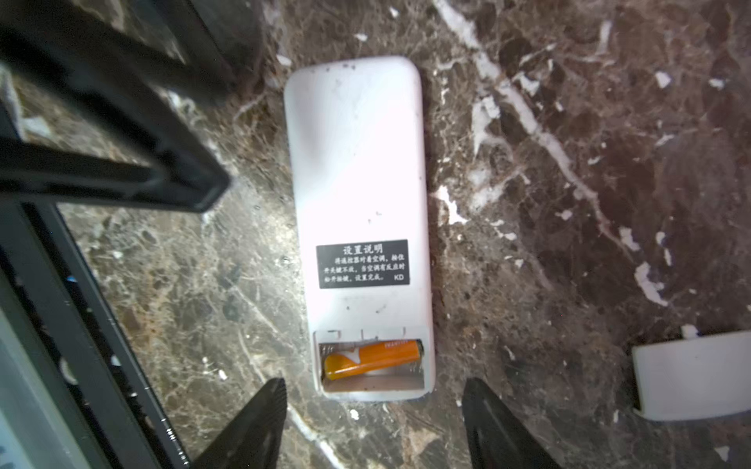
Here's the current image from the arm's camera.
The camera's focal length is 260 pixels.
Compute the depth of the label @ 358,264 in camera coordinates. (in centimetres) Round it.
Around 11 centimetres
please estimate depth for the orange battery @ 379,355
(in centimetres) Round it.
Around 11 centimetres
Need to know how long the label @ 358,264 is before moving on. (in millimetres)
Around 37 millimetres
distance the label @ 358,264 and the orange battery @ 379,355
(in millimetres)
Around 39 millimetres
